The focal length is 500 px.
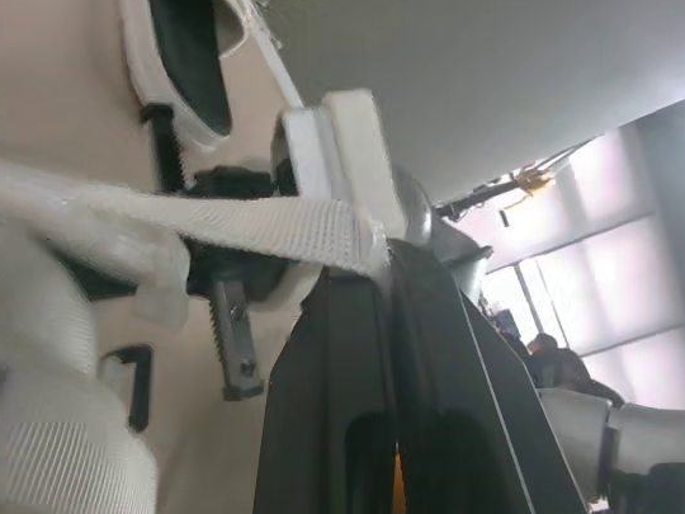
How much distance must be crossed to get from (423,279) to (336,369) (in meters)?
0.021

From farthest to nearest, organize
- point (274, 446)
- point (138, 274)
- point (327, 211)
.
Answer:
1. point (138, 274)
2. point (327, 211)
3. point (274, 446)

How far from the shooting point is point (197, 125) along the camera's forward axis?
0.321 m

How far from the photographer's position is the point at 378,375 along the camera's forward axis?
0.062 m

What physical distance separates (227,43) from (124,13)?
88mm

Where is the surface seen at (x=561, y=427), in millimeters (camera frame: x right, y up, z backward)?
(142, -110, -330)

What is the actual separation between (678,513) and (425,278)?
0.939ft

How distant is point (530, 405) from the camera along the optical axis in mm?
62

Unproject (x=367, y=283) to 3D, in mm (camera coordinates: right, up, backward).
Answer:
(4, -4, -74)

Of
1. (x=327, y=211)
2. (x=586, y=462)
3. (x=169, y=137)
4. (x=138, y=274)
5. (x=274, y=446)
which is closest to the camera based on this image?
(x=274, y=446)

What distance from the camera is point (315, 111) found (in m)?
0.139

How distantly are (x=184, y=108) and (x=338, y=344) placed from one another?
287 millimetres

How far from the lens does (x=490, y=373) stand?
65mm

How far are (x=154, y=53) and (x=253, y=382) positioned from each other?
0.772 ft

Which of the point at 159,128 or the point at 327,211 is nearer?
the point at 327,211

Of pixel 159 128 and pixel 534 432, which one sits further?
pixel 159 128

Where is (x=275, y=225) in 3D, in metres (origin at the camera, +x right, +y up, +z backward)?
(-0.012, 0.006, -0.088)

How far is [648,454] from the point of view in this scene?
0.299 metres

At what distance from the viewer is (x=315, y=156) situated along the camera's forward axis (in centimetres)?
13.6

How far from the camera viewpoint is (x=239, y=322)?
6.73 inches

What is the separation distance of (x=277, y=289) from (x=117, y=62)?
0.225 metres

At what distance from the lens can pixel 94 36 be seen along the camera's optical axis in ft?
0.987

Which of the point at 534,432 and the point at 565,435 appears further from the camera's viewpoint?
the point at 565,435
